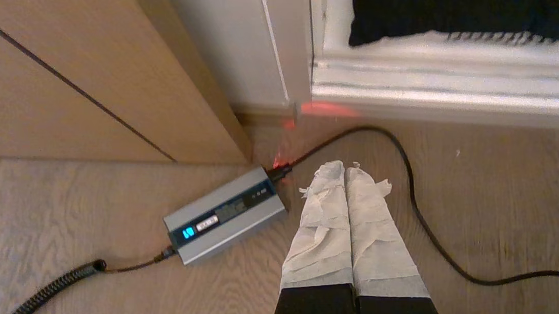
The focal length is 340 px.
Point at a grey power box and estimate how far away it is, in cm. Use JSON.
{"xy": [241, 206], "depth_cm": 66.6}
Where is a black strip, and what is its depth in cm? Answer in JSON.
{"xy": [14, 42], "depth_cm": 34.8}
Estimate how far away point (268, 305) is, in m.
0.669
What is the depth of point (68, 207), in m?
0.736
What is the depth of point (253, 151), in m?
0.749
